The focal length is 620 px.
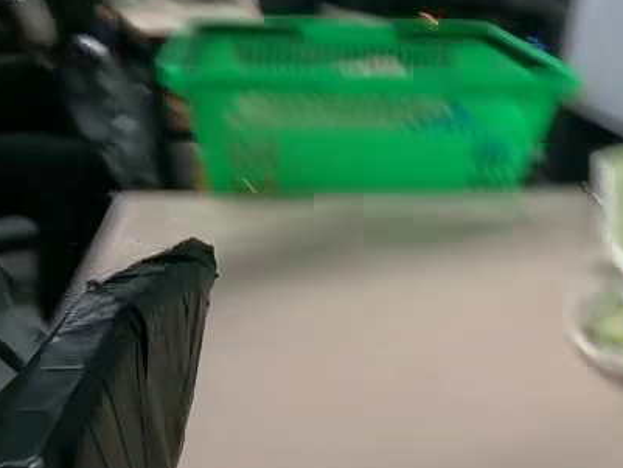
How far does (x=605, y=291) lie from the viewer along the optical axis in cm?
37.3

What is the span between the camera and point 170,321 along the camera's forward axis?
8.2cm

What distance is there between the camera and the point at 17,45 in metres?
0.33

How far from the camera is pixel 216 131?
59.1cm

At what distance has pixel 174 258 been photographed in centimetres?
9.6

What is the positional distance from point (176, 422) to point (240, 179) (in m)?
0.54

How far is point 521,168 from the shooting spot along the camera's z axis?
60.5cm

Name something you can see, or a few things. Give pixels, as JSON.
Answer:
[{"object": "basket", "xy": [364, 109]}]

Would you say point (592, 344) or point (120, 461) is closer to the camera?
point (120, 461)

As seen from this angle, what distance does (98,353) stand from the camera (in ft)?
0.22

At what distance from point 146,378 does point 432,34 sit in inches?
30.79

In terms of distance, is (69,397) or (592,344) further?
(592,344)

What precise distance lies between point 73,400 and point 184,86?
518mm

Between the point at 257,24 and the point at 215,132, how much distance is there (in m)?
0.26

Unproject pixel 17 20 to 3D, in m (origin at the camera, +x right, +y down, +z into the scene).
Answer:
(-0.156, -0.114, 0.330)

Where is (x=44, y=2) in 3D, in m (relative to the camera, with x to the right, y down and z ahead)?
(-0.148, -0.129, 0.343)

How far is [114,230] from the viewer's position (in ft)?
1.76
